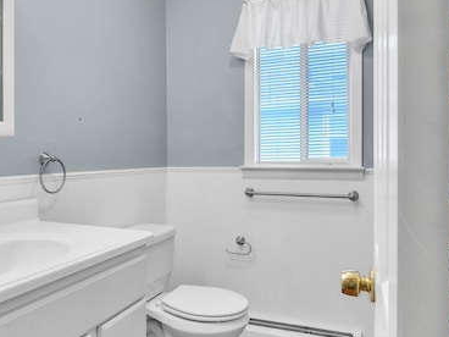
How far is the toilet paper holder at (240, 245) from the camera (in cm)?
244.9
